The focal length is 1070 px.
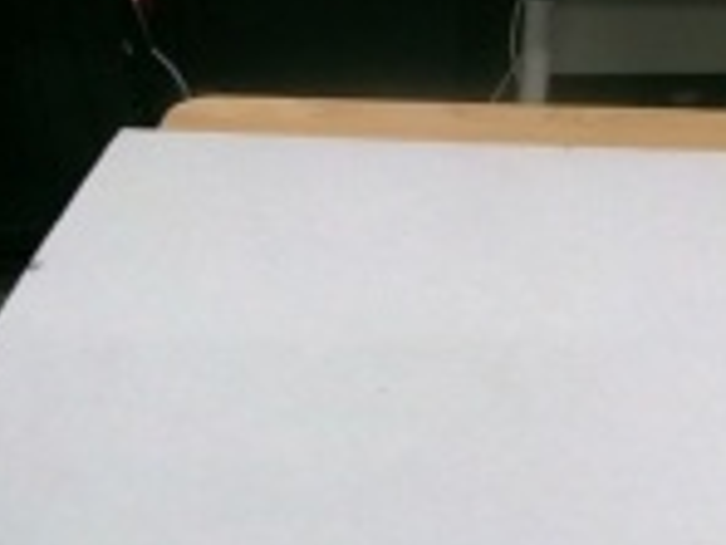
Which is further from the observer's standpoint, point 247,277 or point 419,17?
point 419,17

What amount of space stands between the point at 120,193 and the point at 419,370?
6.76 inches

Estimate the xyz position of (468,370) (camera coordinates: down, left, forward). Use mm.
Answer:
(30, -32, 332)

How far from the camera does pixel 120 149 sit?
0.481 m

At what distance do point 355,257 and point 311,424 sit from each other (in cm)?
9.9

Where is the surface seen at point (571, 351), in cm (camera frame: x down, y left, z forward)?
(2.4, -6.6, 34.1)

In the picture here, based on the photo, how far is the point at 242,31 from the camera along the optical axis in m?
2.122

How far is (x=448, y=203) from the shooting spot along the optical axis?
43.6 cm

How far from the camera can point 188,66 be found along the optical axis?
2168mm

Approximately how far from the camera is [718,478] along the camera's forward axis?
289 mm

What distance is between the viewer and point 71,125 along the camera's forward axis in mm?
1552

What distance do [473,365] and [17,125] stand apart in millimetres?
1330

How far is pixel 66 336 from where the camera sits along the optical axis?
34.7cm

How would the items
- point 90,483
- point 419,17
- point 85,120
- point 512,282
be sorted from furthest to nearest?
1. point 419,17
2. point 85,120
3. point 512,282
4. point 90,483

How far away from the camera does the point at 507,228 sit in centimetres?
41.6

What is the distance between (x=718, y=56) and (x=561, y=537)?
5.821 ft

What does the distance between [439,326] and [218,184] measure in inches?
5.53

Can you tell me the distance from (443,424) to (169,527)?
84mm

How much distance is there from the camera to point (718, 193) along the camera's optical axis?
17.43 inches

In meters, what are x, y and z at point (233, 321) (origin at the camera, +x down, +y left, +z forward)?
(0.016, 0.043, 0.355)

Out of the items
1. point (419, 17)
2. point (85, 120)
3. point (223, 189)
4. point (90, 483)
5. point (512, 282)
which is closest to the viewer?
point (90, 483)

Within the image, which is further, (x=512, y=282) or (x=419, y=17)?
(x=419, y=17)
